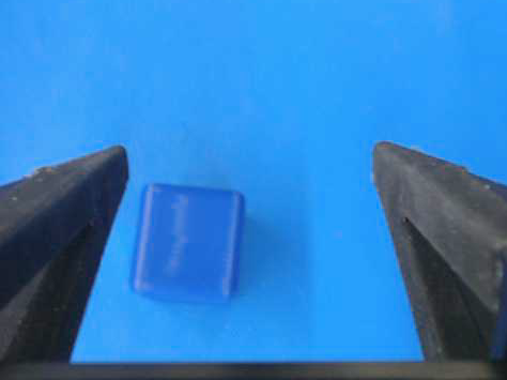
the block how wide The breadth of the block is about 39 millimetres.
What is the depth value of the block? The range from the camera to the block is 258 millimetres.
